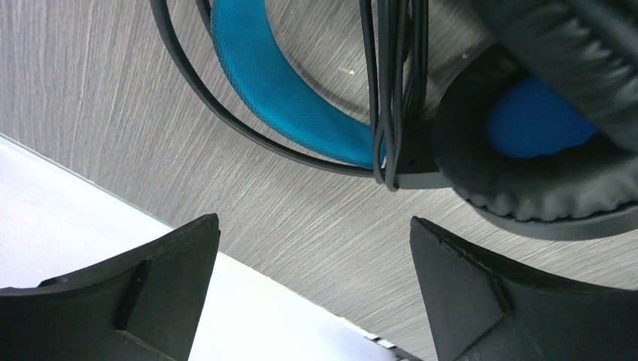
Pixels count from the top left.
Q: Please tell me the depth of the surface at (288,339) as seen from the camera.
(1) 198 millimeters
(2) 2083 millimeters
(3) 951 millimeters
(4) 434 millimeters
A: 4
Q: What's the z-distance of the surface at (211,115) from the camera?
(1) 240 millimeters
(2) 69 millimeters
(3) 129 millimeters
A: 1
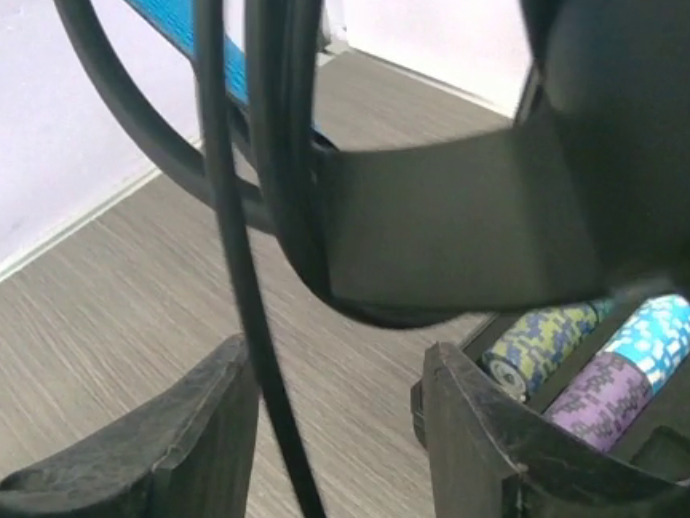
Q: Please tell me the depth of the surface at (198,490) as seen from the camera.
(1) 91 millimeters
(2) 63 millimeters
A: 1
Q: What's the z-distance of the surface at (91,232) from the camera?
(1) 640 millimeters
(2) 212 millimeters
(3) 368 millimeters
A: 1
